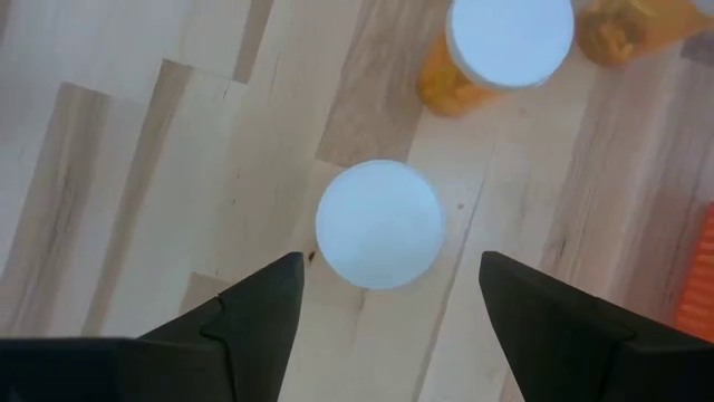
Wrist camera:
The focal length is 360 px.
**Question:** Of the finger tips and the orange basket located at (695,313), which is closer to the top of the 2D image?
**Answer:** The finger tips.

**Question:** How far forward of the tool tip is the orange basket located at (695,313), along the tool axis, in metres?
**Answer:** 0.061 metres.

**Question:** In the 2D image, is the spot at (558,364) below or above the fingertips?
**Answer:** Below.

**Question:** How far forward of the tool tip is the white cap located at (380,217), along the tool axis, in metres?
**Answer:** 0.018 metres.

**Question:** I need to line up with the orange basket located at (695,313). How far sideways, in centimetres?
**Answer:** Right by 16.7 centimetres.

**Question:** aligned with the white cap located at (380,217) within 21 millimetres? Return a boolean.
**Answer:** True

